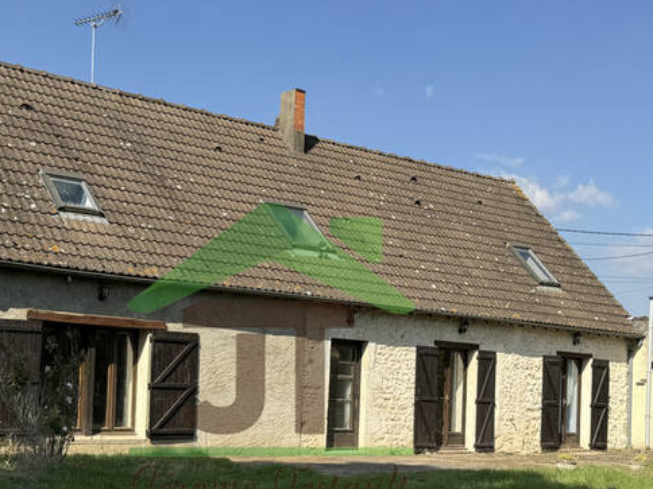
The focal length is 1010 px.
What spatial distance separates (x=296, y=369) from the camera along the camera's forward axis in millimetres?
15742

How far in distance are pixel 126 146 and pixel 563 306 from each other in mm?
9153

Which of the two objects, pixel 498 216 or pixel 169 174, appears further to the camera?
pixel 498 216

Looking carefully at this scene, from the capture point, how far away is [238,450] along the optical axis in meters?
14.9

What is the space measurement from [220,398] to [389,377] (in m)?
3.36

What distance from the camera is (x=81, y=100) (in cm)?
1704

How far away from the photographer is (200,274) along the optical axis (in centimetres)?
1477

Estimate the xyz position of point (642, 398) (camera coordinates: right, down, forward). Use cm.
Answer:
(698, 342, 2242)

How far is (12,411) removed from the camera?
1092 centimetres

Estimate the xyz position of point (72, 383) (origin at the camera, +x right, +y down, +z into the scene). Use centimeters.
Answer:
(-326, 177, 1265)

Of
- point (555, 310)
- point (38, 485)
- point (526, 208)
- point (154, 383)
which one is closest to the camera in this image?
point (38, 485)

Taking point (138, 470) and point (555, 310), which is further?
point (555, 310)

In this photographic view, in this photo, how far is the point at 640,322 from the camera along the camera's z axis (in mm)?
22374

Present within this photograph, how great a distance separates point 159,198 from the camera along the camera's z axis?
15.9 meters

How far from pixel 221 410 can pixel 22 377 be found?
4.25 m

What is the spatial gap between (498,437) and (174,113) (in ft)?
27.4

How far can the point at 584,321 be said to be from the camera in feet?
65.9

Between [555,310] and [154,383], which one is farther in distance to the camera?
[555,310]

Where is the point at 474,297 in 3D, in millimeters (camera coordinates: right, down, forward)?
(2673, 973, 18483)

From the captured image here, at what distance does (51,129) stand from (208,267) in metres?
3.39

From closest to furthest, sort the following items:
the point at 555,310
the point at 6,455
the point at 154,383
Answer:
1. the point at 6,455
2. the point at 154,383
3. the point at 555,310

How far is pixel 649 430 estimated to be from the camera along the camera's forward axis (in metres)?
22.4

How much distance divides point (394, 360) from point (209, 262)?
3.86m
